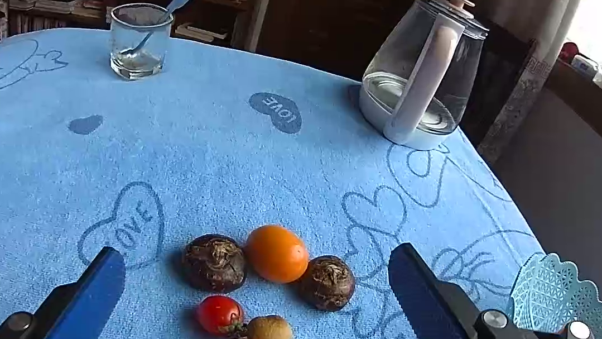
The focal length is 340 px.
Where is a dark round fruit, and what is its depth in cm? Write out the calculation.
Position in the image: (211, 258)
Endpoints: (182, 263), (245, 263)
Size in pixels = 245 − 182 = 63 px
True size ≈ 4.0 cm
Depth = focal length × true size ÷ size in pixels = 340 × 4.0 ÷ 63 = 21.6 cm
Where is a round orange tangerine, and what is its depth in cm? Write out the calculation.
Position in the image: (277, 253)
Endpoints: (248, 236), (303, 271)
Size in pixels = √((303 − 248)² + (271 − 236)²) = 65 px
True size ≈ 4.3 cm
Depth = focal length × true size ÷ size in pixels = 340 × 4.3 ÷ 65 = 22.5 cm
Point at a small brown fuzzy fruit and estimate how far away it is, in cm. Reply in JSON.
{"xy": [270, 331], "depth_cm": 17.5}
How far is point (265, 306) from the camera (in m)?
0.208
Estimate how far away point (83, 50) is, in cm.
39.8
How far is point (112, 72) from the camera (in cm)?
37.7
